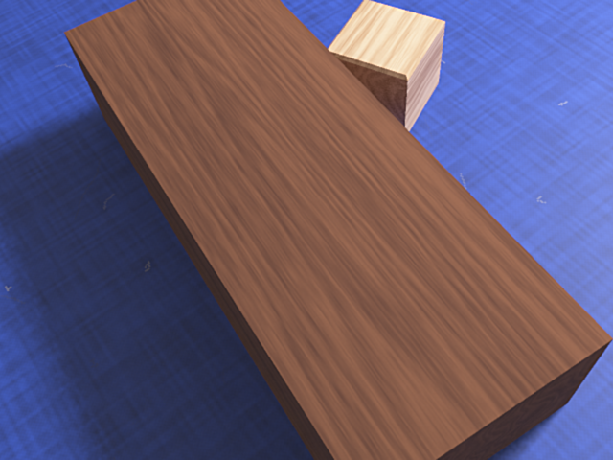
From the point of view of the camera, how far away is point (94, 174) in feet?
0.766

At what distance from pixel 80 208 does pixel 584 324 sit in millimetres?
159

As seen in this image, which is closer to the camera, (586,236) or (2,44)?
(586,236)

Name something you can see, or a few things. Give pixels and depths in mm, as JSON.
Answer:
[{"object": "block", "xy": [334, 236], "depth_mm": 164}]

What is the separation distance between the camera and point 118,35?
21.1cm

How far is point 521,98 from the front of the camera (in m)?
0.238

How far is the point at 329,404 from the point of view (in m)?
0.141

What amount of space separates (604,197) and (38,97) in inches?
8.04

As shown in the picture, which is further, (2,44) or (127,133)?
(2,44)

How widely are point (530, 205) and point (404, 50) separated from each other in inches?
2.46

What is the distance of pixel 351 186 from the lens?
0.563 feet

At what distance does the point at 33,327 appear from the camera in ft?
0.663

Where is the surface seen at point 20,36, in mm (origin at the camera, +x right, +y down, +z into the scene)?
(-118, -80, 278)

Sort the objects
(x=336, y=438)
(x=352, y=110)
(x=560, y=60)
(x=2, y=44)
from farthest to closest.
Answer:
1. (x=2, y=44)
2. (x=560, y=60)
3. (x=352, y=110)
4. (x=336, y=438)

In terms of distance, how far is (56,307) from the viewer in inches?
8.09

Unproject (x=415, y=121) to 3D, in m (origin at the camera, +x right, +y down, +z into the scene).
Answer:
(0.037, -0.037, 0.234)

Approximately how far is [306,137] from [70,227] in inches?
3.56

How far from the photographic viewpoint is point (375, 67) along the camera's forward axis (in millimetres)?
211
